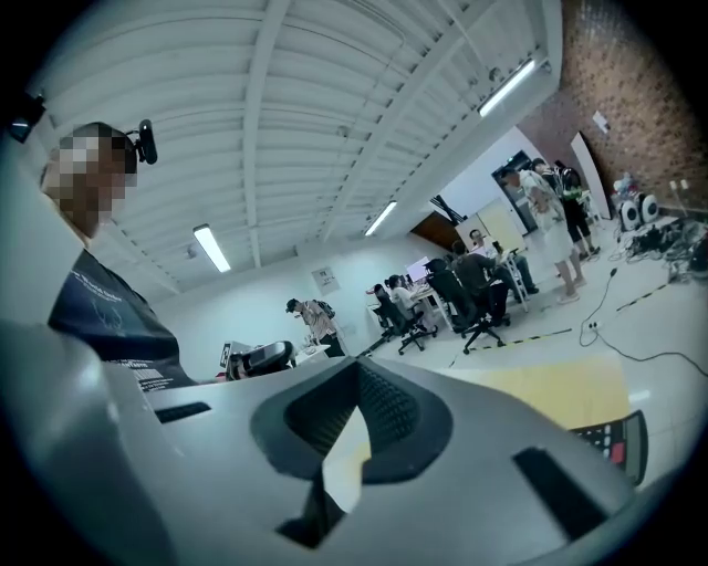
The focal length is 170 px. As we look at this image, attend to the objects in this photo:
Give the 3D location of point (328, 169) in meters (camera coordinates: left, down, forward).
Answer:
(0.396, -1.521, 2.091)

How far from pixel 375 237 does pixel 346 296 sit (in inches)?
86.37

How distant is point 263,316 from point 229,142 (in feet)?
9.297

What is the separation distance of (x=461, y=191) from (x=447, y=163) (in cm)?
470.9

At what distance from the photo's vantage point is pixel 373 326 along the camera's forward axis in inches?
149.66

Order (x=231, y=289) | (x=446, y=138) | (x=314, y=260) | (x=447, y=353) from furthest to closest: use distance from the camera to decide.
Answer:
(x=314, y=260), (x=231, y=289), (x=446, y=138), (x=447, y=353)

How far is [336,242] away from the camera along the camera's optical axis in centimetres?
425.0

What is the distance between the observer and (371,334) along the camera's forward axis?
12.135 feet

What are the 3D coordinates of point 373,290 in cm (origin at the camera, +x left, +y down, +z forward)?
(-26.5, 18.9, 257.2)

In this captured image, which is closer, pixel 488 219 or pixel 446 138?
pixel 446 138

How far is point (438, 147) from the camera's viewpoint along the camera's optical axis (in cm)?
245.9

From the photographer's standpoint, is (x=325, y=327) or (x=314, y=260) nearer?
(x=325, y=327)

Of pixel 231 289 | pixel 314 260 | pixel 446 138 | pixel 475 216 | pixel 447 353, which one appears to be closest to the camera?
pixel 447 353

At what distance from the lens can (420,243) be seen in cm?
592.2

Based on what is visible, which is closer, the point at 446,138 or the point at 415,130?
the point at 415,130

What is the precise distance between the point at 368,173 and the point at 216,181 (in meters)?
2.225

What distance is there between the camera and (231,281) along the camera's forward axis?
294.5cm

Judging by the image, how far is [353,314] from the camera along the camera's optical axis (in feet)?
12.094

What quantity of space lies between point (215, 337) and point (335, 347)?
2278 mm

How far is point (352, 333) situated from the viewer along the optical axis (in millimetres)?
3510

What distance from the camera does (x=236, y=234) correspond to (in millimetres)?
2292

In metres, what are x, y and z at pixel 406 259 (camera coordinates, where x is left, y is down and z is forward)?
(-1.609, -0.601, 5.204)

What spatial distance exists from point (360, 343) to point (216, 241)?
3169 millimetres
